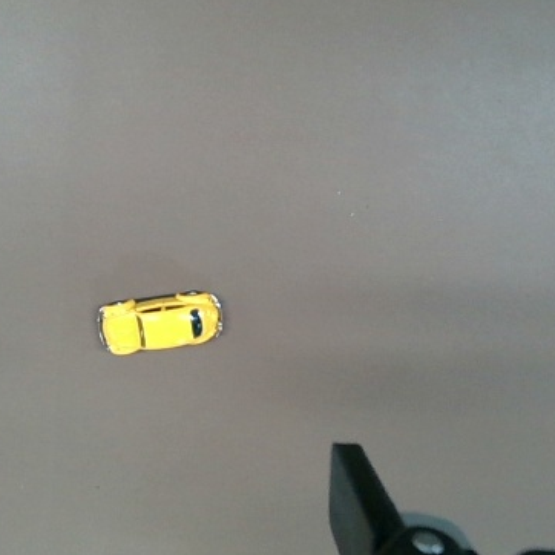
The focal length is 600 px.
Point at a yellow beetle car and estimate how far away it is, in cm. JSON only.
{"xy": [175, 321], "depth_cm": 52.1}
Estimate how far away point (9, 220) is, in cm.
54.0
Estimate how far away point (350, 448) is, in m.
0.139
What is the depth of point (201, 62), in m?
0.522
